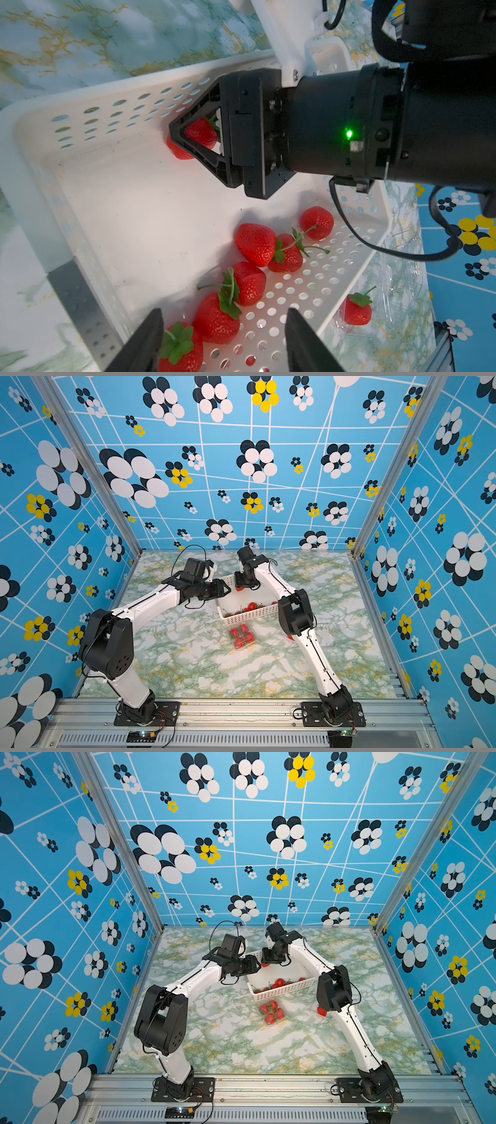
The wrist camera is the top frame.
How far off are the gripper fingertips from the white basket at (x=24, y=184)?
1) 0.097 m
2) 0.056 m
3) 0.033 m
1
